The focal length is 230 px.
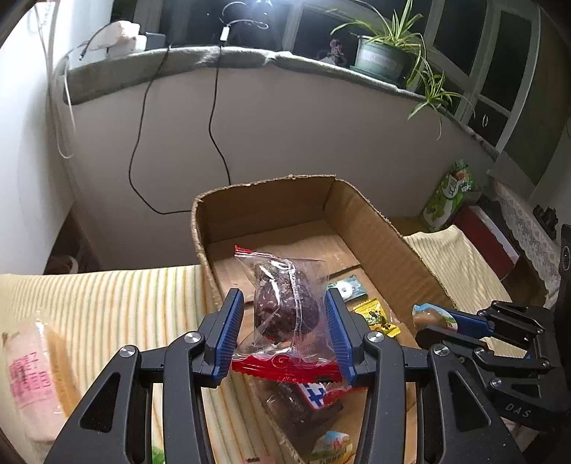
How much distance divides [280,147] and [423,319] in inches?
17.25

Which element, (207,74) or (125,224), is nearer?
(207,74)

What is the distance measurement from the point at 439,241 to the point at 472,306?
0.12m

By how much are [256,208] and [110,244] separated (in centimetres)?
52.5

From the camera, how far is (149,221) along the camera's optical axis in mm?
484

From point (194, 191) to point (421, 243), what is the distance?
462 millimetres

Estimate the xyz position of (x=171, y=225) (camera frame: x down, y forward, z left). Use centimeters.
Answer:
(-1.8, 51.4, 28.2)

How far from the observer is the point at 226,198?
207mm

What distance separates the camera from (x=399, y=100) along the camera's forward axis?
447 millimetres

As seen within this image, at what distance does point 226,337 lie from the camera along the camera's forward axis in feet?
0.27

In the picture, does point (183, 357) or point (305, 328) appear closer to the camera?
point (183, 357)

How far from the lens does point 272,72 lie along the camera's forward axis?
350 mm

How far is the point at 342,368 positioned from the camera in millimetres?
76

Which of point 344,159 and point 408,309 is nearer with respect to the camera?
point 408,309

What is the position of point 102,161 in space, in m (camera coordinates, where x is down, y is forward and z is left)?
(-0.150, 0.344, 0.383)

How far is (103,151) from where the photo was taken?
1.087ft

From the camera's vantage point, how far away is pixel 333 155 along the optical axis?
52.8 centimetres

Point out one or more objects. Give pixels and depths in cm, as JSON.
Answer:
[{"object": "dark cake", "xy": [285, 304], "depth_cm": 11.0}, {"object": "cardboard box", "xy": [381, 227], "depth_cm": 22.1}]
